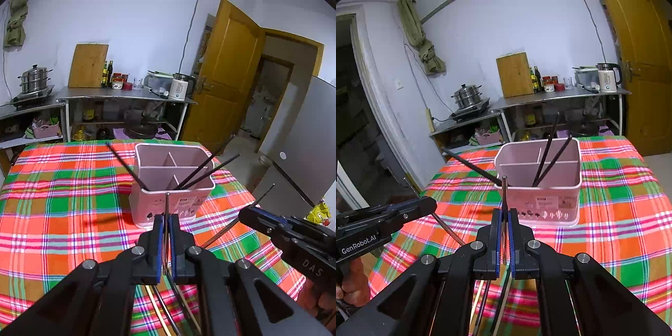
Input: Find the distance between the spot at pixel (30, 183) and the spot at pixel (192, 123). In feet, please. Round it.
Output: 5
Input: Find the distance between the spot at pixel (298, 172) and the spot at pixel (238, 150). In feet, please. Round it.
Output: 6
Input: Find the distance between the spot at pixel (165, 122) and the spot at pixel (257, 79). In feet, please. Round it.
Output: 8
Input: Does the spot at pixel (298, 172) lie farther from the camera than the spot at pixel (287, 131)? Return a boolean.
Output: False
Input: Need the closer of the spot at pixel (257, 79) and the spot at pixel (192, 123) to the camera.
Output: spot at pixel (192, 123)
